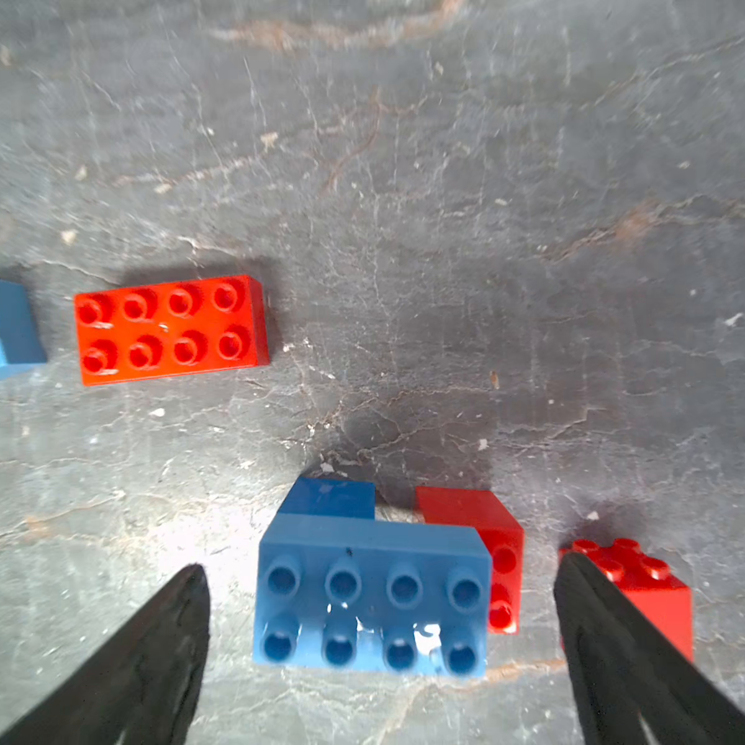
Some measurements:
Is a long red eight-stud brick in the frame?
Yes.
